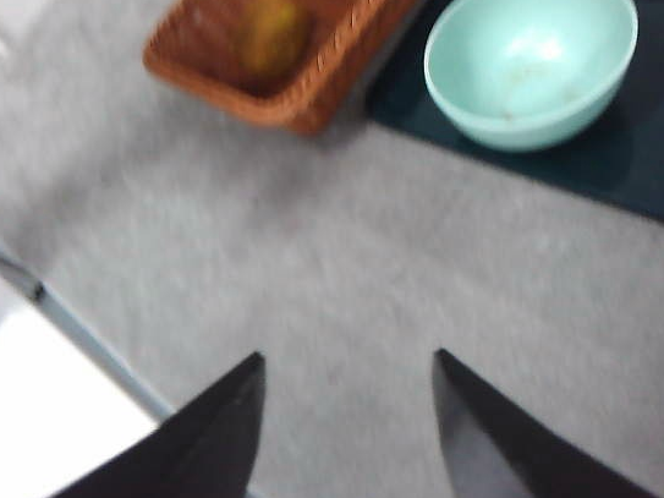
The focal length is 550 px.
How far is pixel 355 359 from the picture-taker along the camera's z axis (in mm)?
344

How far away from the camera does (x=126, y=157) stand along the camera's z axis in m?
0.519

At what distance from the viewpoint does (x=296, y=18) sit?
1.445 ft

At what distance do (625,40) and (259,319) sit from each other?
0.284 metres

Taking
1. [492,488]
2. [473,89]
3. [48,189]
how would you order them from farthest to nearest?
[48,189]
[473,89]
[492,488]

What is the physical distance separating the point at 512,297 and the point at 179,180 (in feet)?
0.976

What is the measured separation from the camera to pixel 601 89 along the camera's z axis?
11.43 inches

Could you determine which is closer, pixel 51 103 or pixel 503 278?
pixel 503 278

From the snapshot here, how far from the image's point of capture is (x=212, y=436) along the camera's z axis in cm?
8.9

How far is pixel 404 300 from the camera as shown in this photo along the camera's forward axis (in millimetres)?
348

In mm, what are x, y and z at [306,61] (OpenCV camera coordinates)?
(-22, -158, 463)

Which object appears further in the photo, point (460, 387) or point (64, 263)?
point (64, 263)

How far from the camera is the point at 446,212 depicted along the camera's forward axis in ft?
1.191

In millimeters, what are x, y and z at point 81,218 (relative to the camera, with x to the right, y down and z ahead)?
(-227, -28, 507)

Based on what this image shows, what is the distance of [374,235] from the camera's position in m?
0.377

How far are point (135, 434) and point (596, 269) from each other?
31.6cm

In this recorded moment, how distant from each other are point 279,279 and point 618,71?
9.66 inches

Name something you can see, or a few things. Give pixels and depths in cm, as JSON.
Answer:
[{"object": "bowl", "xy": [530, 53], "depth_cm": 37.9}, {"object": "ochre-brown fruit", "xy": [269, 29], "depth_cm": 43.1}, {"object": "wicker basket", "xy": [313, 78], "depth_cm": 37.5}]
